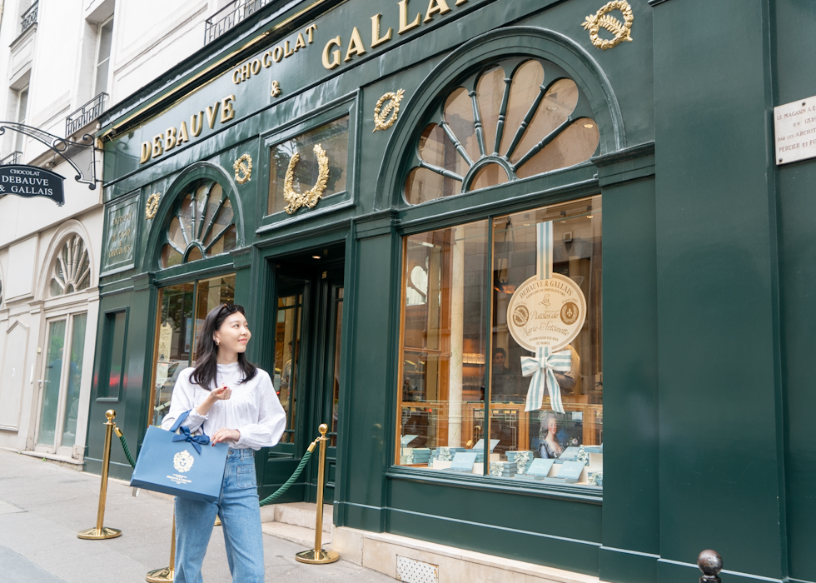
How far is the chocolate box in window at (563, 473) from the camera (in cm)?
523.4
